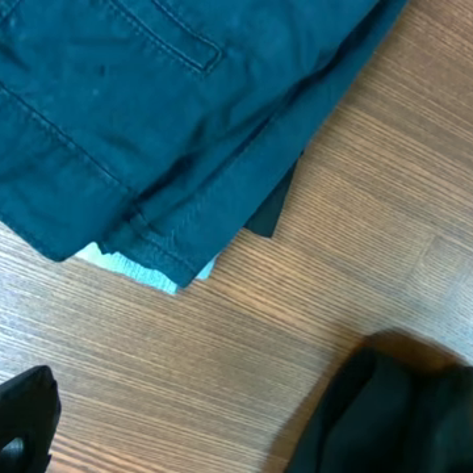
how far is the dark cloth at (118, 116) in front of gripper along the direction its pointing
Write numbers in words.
nine centimetres
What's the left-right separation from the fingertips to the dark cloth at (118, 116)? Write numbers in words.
left six centimetres
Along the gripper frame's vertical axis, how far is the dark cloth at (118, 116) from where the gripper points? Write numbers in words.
up four centimetres
